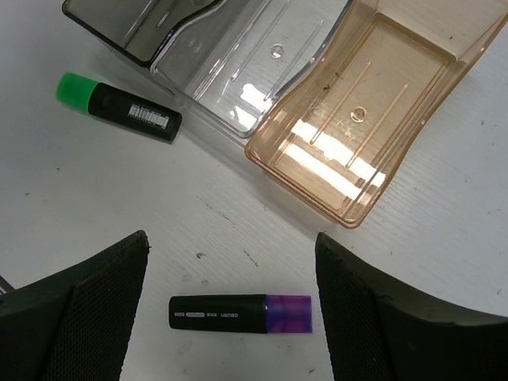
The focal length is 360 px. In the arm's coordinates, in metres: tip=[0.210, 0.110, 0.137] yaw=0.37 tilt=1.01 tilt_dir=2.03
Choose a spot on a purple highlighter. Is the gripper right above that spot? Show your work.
Purple highlighter: at (233, 313)
Where the gripper would land: (260, 241)
Gap right in the image ≈ -0.018 m
Gap up in the image ≈ -0.052 m
Image right, in the arm's axes = (cos(yaw), sin(yaw)) = (cos(0.37), sin(0.37)) = (0.932, 0.362)
Image up, in the arm's axes = (-sin(yaw), cos(yaw)) = (-0.362, 0.932)
Move = gap right * image right + gap up * image up = -0.018 * (0.932, 0.362) + (-0.052) * (-0.362, 0.932) = (0.002, -0.055) m
Goal = tip + move = (0.210, 0.110) + (0.002, -0.055) = (0.212, 0.055) m
Distance to move = sqrt(0.002^2 + (-0.055)^2) = 0.055 m
Lined up (within 0.02 m)? 0.055 >= 0.02, so no
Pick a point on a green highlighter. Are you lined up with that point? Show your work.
Green highlighter: at (102, 101)
Where the gripper would land: (260, 241)
Gap right in the image ≈ -0.124 m
Gap up in the image ≈ 0.109 m
Image right, in the arm's axes = (cos(yaw), sin(yaw)) = (cos(0.37), sin(0.37)) = (0.932, 0.362)
Image up, in the arm's axes = (-sin(yaw), cos(yaw)) = (-0.362, 0.932)
Move = gap right * image right + gap up * image up = -0.124 * (0.932, 0.362) + 0.109 * (-0.362, 0.932) = (-0.155, 0.057) m
Goal = tip + move = (0.210, 0.110) + (-0.155, 0.057) = (0.055, 0.167) m
Distance to move = sqrt((-0.155)^2 + 0.057^2) = 0.165 m
Lined up (within 0.02 m)? 0.165 >= 0.02, so no
